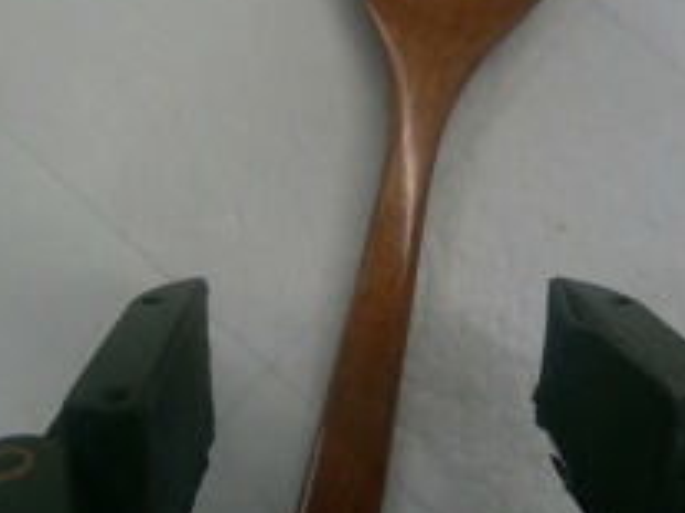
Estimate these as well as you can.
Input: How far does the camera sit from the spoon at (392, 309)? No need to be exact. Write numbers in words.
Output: Thirteen centimetres.
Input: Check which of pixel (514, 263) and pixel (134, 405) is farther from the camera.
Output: Pixel (514, 263).
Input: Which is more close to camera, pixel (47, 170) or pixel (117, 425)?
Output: Pixel (117, 425).
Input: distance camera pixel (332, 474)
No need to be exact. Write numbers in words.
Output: Thirteen centimetres.
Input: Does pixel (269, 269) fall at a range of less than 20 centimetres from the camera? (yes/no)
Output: Yes.
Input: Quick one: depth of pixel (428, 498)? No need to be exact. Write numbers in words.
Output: Thirteen centimetres.
